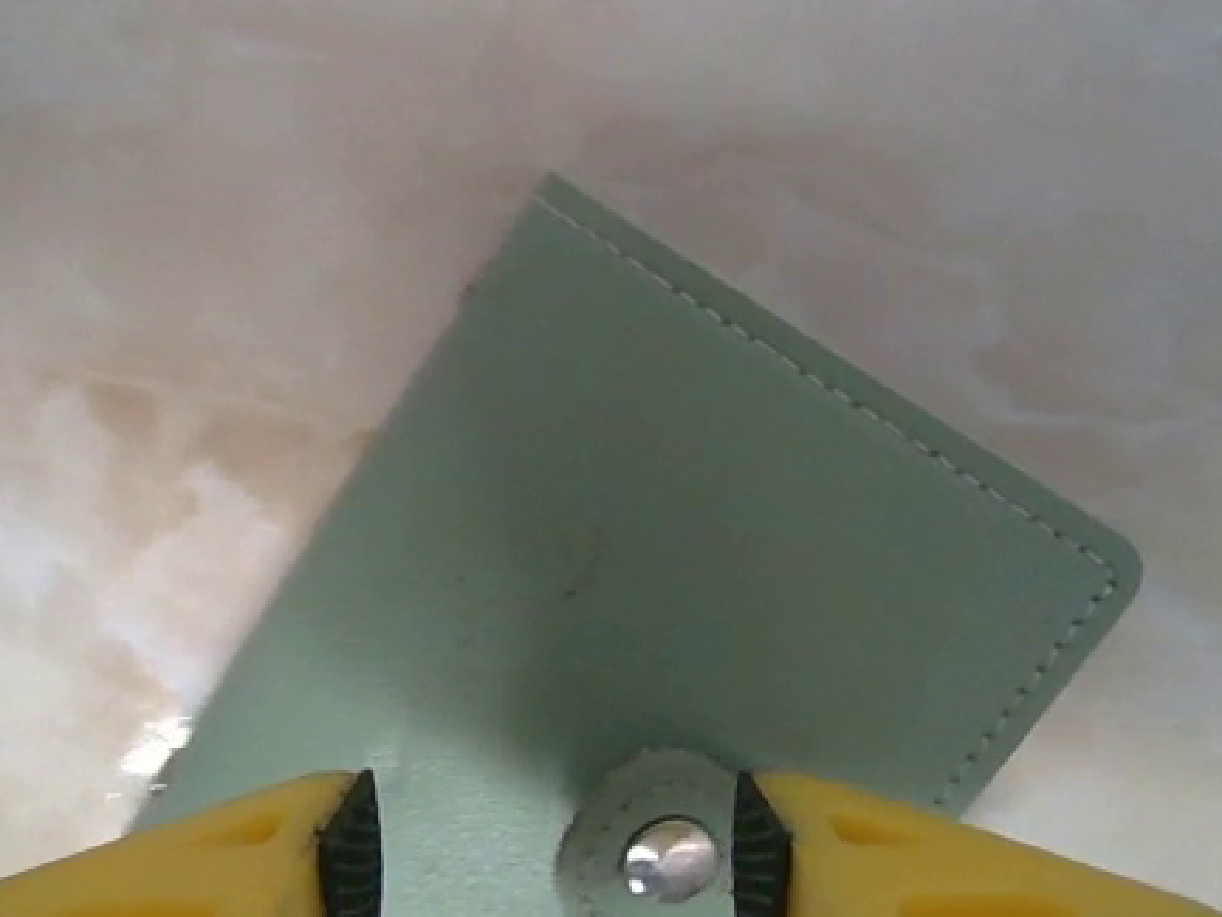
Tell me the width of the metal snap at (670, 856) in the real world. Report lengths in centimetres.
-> 1.0 centimetres
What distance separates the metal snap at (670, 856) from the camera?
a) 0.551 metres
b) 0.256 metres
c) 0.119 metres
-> c)
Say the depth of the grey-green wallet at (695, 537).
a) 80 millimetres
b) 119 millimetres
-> b)
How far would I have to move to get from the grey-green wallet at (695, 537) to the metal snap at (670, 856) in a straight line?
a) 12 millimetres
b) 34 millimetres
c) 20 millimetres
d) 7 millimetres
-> b)
